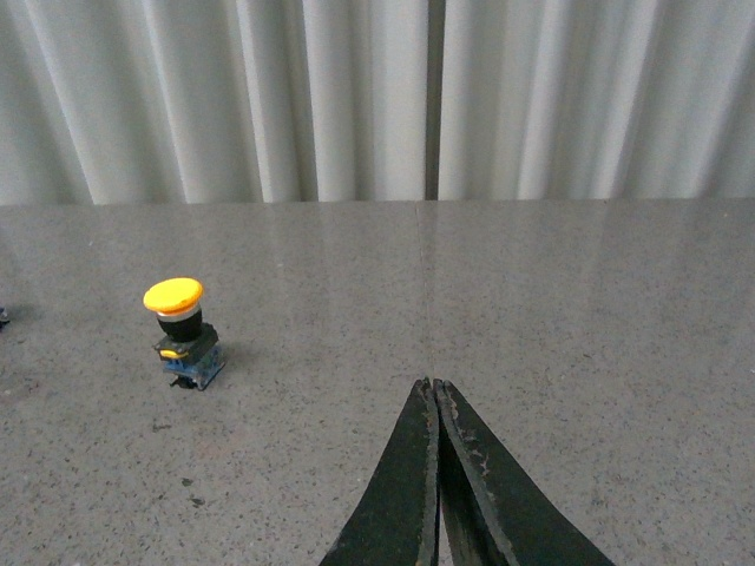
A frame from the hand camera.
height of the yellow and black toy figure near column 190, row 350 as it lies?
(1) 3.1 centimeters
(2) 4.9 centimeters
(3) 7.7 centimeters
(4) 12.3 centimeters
3
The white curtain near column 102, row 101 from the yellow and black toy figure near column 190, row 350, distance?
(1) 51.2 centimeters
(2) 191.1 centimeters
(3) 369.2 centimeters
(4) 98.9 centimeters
1
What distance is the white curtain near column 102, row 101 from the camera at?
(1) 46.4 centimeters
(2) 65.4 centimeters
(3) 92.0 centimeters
2
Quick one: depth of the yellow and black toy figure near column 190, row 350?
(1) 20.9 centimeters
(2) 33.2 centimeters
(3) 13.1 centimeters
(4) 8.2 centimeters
2
